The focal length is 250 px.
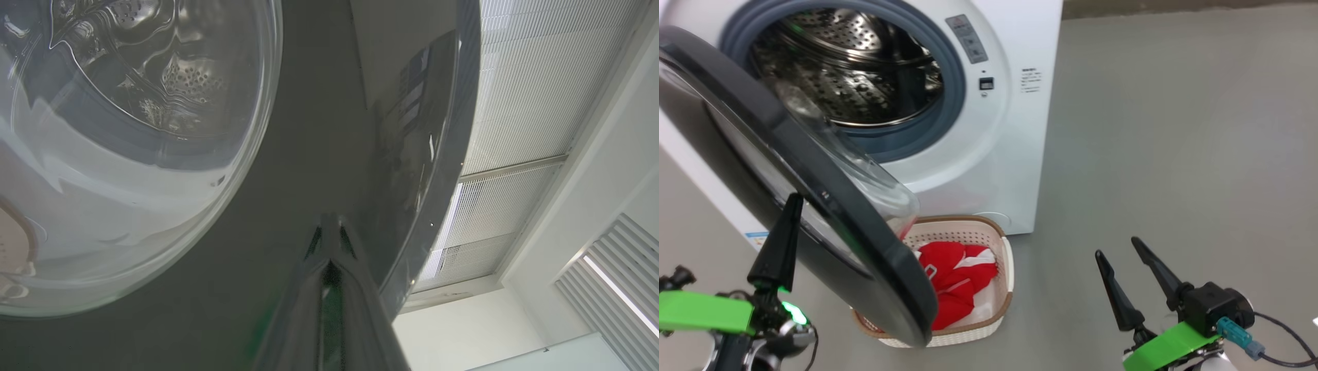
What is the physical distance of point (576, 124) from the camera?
1.40m

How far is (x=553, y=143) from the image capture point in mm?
1474

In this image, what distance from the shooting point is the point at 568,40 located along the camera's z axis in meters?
1.10

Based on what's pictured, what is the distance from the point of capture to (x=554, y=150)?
4.960 feet
